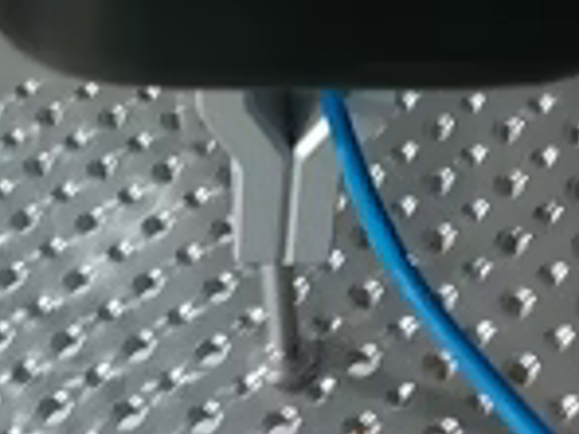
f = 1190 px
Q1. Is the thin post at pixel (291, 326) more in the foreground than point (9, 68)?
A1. yes

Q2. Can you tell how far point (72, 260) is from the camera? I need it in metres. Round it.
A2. Somewhere near 0.34 metres.

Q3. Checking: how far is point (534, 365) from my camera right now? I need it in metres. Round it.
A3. It's 0.32 metres away.

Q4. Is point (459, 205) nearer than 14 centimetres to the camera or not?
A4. no

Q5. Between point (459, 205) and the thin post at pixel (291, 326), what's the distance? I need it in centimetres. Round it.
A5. Looks like 7 centimetres.

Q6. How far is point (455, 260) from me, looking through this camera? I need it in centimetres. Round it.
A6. Roughly 33 centimetres.

